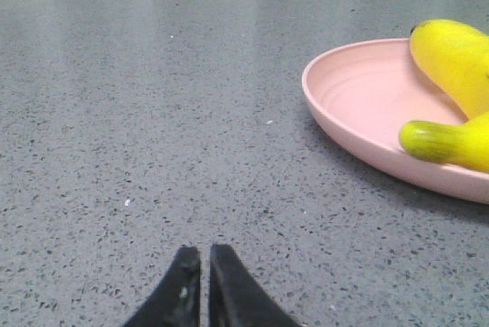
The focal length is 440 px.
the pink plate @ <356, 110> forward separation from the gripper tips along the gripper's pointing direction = 19.2 cm
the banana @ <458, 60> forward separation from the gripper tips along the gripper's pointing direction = 18.2 cm
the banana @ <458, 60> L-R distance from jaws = right: 16.0 cm
